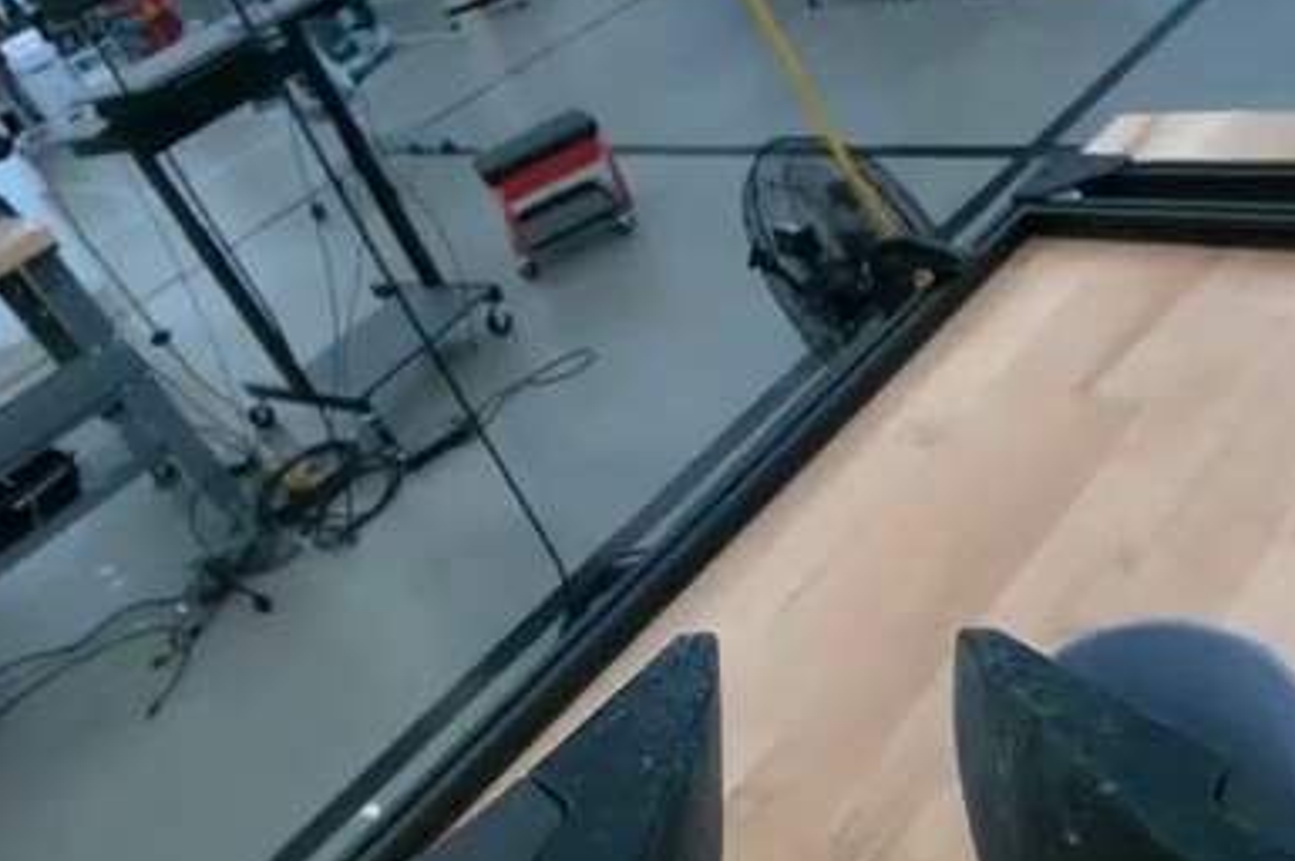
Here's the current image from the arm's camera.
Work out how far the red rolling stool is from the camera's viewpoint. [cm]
345.3
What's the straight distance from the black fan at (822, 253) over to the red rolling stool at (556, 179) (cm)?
175.1
